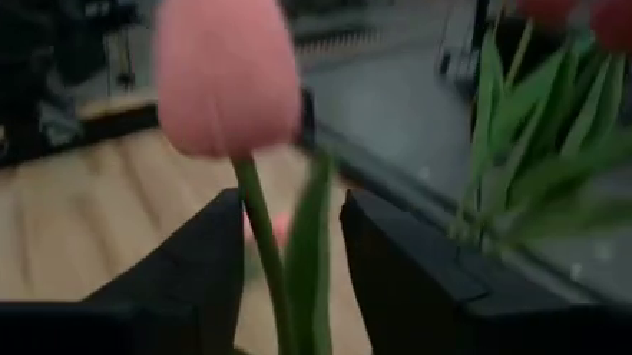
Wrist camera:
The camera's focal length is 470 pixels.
the pink tulip at pixel (225, 63) left/right of gripper: left
wrist image vertical delta from the tool axis to the pink tulip at pixel (225, 63): up: 0.03 metres
